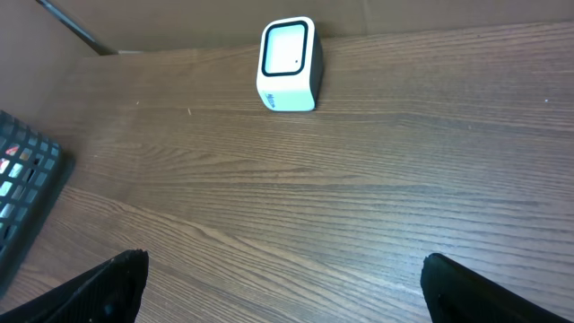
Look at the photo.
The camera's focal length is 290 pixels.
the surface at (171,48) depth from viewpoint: 74 cm.
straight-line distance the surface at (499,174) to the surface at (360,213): 16 cm.
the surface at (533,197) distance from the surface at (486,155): 6 cm.
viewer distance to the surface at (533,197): 31 cm.
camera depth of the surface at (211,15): 59 cm.
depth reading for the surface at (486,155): 34 cm.
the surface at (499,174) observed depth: 33 cm.
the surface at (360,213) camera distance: 37 cm.
